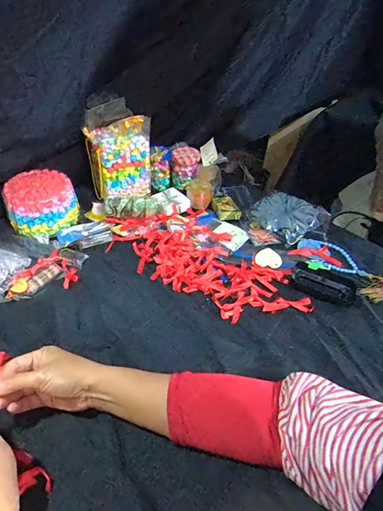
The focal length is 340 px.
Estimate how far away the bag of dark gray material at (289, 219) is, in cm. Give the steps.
Edge pixels: (248, 213), (331, 216)
Actual size ≈ 17.1 cm
Size in pixels = √((331 − 248)² + (216 − 213)²) = 83 px
Depth = focal length × actual size / size in pixels = 340 × 17.1 / 83 = 70.0 cm
